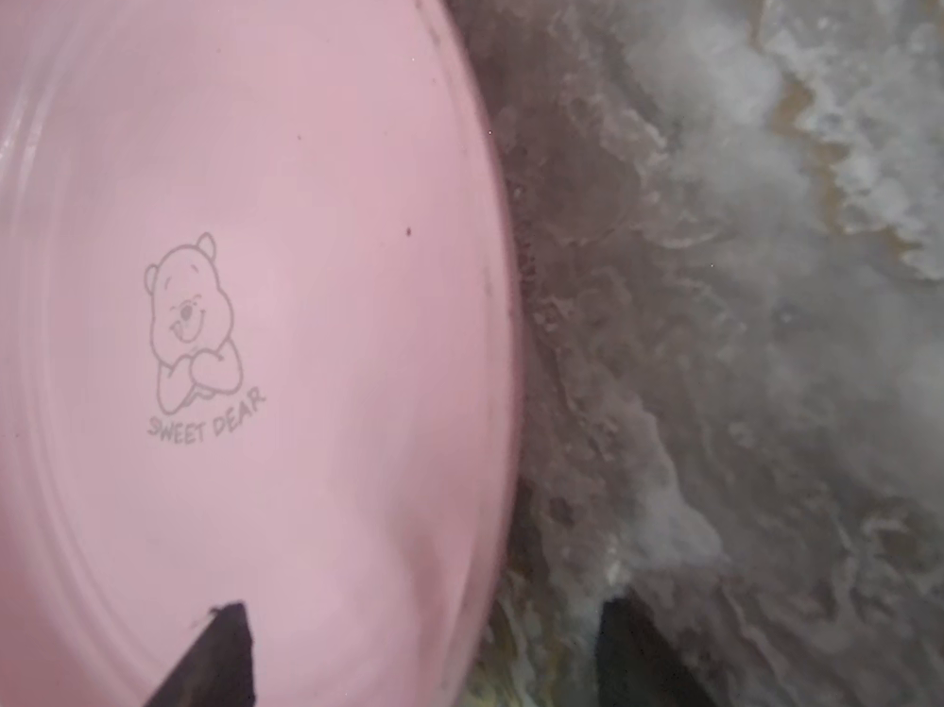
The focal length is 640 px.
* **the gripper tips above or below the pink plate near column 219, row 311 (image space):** below
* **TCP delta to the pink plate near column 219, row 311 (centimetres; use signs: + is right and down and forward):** -4.7, -1.7, 6.4
